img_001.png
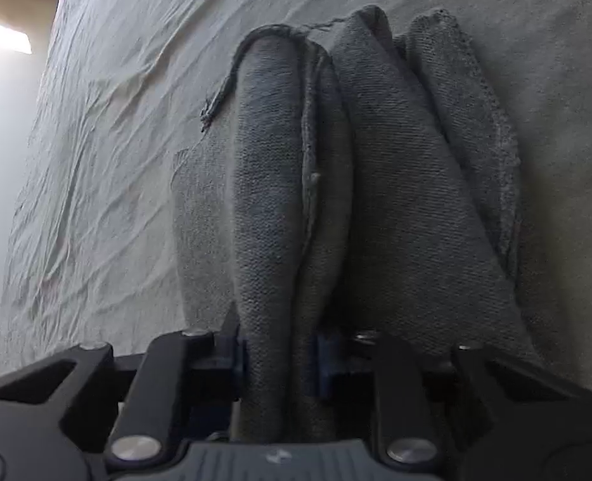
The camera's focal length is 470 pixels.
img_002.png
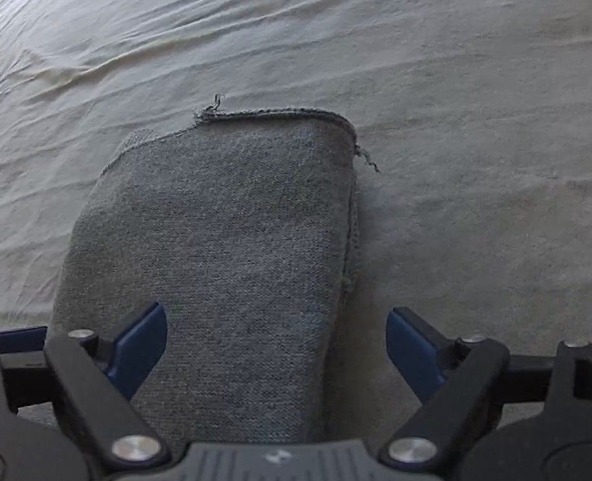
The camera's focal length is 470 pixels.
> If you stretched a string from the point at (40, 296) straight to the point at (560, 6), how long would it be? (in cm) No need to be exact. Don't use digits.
forty-three centimetres
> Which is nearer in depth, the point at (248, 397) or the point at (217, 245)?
the point at (248, 397)
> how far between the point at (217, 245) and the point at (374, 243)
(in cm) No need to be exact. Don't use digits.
eight centimetres
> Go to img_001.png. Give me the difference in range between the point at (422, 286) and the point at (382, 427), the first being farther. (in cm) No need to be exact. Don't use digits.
seven centimetres
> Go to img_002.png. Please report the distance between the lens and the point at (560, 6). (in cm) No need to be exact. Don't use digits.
twenty-eight centimetres
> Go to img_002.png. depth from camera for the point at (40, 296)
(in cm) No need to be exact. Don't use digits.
twenty-nine centimetres
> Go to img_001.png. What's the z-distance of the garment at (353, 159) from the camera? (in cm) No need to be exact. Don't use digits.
fifteen centimetres
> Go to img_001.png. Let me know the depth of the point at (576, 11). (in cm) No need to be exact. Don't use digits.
fourteen centimetres
